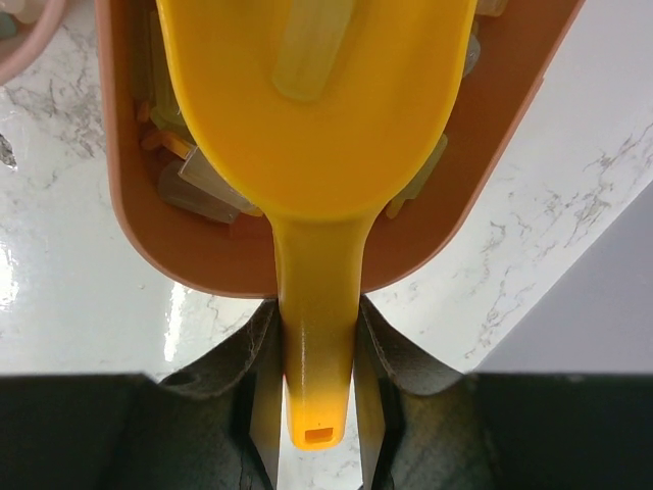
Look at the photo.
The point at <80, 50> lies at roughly 111 mm from the camera.
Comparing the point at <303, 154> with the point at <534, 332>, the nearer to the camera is the point at <303, 154>.
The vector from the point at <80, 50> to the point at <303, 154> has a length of 80 mm.
